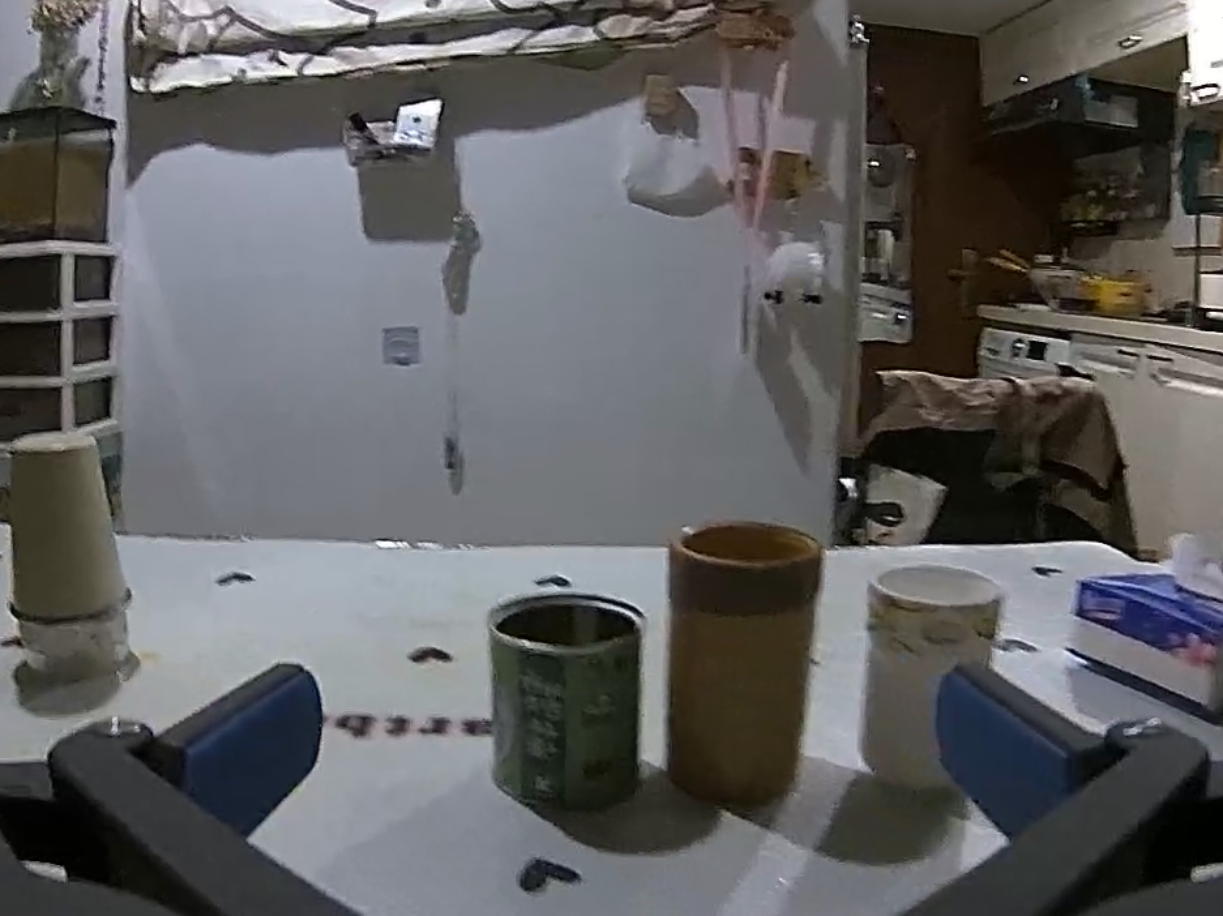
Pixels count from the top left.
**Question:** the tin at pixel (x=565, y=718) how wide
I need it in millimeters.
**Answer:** 67 millimetres

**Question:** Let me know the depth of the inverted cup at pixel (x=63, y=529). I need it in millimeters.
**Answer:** 495 millimetres

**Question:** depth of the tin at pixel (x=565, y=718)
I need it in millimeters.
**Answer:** 410 millimetres

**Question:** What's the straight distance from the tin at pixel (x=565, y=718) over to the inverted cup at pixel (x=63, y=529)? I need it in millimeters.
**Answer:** 323 millimetres

